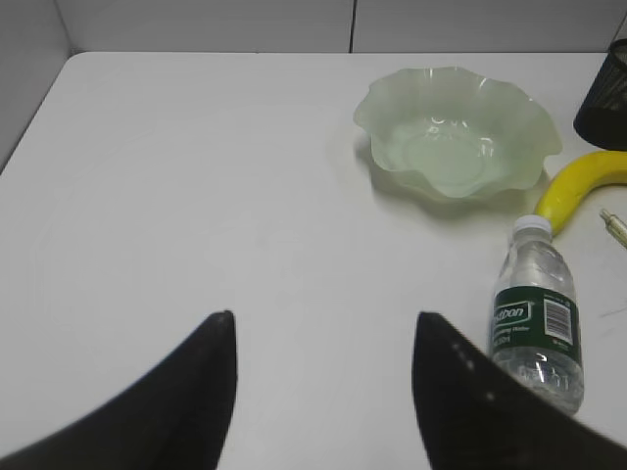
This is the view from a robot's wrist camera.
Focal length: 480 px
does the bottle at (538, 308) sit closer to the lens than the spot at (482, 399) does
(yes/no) No
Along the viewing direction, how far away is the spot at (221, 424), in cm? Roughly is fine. Its depth is about 11 centimeters.
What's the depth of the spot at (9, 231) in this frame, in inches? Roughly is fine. Its depth is about 18 inches.
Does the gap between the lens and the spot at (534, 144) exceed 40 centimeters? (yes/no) Yes
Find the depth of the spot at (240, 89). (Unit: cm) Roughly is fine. Looks like 63 centimeters.
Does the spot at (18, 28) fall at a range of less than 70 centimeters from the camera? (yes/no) Yes
